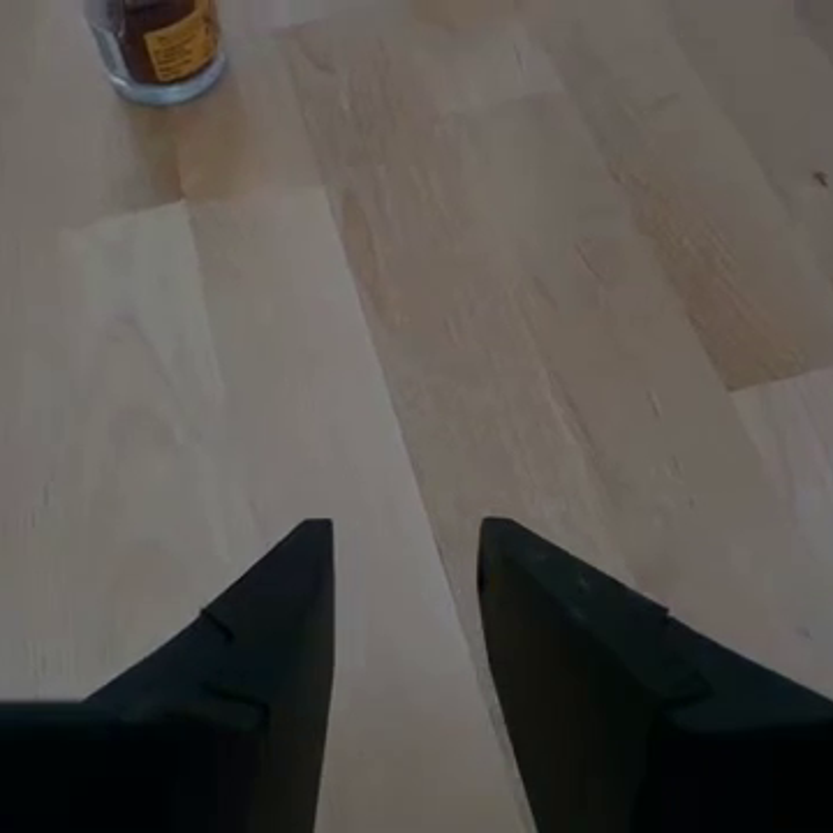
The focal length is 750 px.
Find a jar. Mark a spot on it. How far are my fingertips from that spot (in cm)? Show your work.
Where the fingertips would meet: at (407, 547), depth ≈ 10.9 cm
Jar: at (156, 35), depth ≈ 23.1 cm
Forward = object depth − fingertip depth = 23.1 − 10.9 = 12.2 cm
Right of the fingertips ≈ -6.6 cm
Down from the fingertips ≈ -13.7 cm
Total distance = √(forward² + right² + down²) = √(12.2² + (-6.6)² + (-13.7)²) = 19.5 cm
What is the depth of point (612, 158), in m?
0.233
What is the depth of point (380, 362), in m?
0.208
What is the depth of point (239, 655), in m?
0.065
